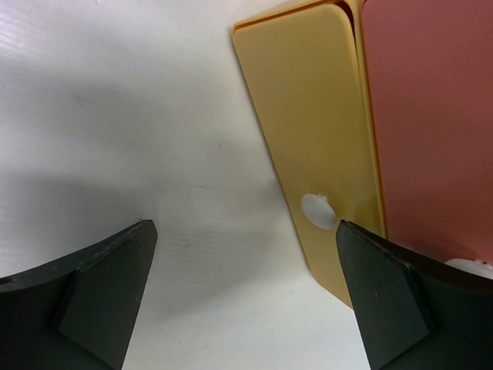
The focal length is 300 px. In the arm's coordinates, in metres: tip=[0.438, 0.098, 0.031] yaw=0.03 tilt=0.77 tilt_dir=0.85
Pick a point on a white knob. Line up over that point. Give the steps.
White knob: at (316, 207)
Going straight down, the gripper lands at: (218, 208)
Gap right in the picture ≈ 0.034 m
Gap up in the picture ≈ 0.007 m
Picture right, in the arm's axes = (cos(yaw), sin(yaw)) = (cos(0.03), sin(0.03)) = (1.000, 0.030)
Picture up, in the arm's axes = (-sin(yaw), cos(yaw)) = (-0.030, 1.000)
Move = gap right · picture right + gap up · picture up = 0.034 · (1.000, 0.030) + 0.007 · (-0.030, 1.000) = (0.034, 0.008) m
Target = tip + move = (0.438, 0.098) + (0.034, 0.008) = (0.472, 0.106) m
Length of the move = √(0.034² + 0.008²) = 0.035 m
Lined up before moving (within 0.02 m)? 0.035 ≥ 0.02, so no
